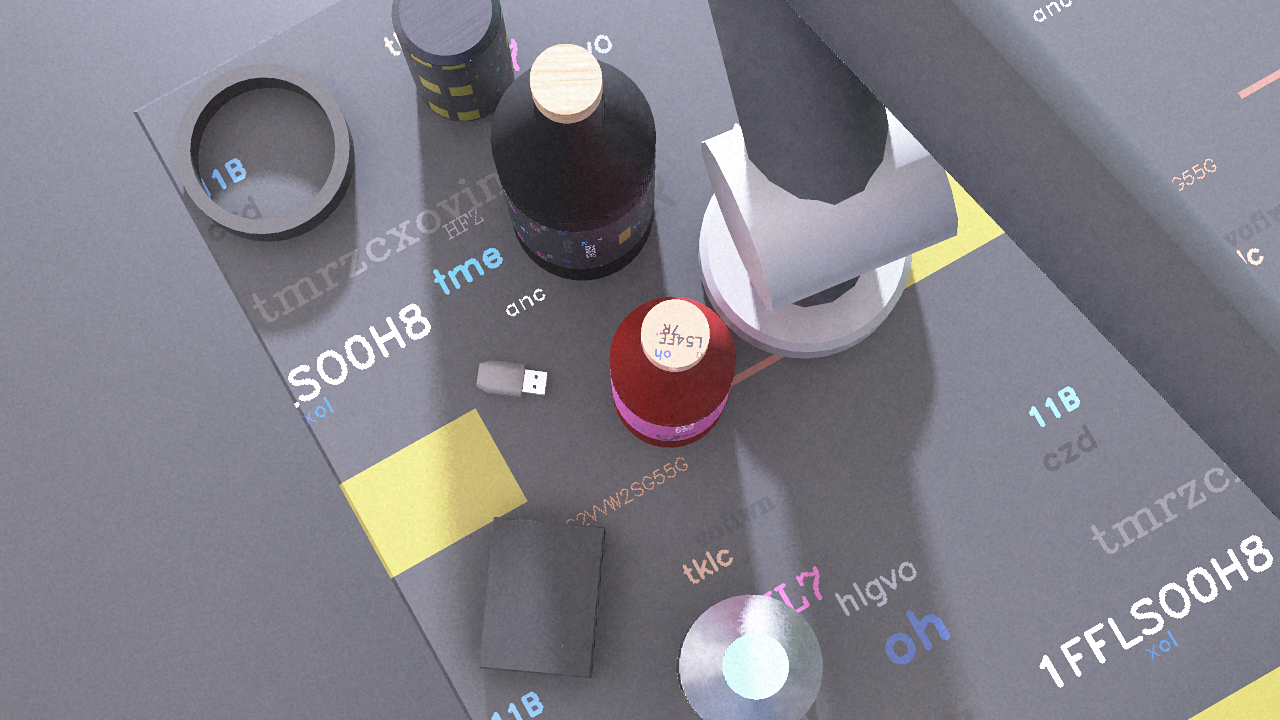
Prompt: the spot at (255, 233) or the bottle at (671, 371) nearer to camera
Response: bottle at (671, 371)

Prompt: Checking: how far is the plug at (510, 379) from my camera right now (m)?
Response: 1.3

Prompt: How far is it from the bottle at (671, 371) over to the plug at (510, 379) (m)?
Response: 0.2

Prompt: Depth to the spot at (1042, 336), please. (in m)
Response: 1.3

Prompt: Find the distance between the box at (542, 597) and the camera. (in m)
Response: 1.3

Prompt: What's the range from the camera to the spot at (793, 665) (m)?
Response: 1.2

